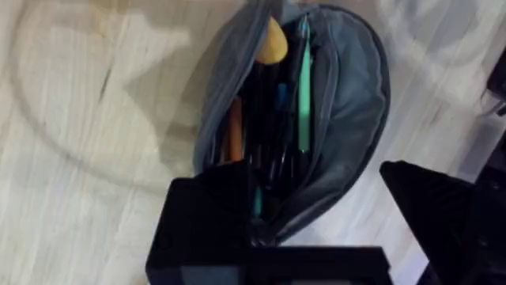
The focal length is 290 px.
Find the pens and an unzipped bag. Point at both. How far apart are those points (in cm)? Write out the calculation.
Pens: at (304, 94), depth ≈ 24.7 cm
Unzipped bag: at (347, 103), depth ≈ 22.7 cm
Offset across the image ≈ 3.2 cm
Depth offset = 24.7 − 22.7 = 2.0 cm
Distance = √(offset across the image² + depth offset²) = √(3.2² + 2.0²) = 3.8 cm
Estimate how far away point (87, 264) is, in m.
0.278
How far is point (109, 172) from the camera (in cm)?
25.8
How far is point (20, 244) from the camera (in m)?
0.257
